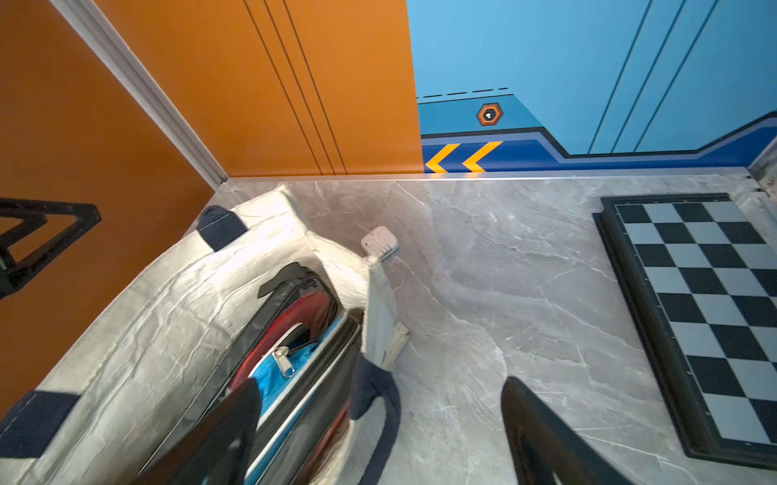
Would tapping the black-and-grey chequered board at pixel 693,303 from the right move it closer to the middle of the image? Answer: Yes
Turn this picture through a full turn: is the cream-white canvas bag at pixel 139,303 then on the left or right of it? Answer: Left
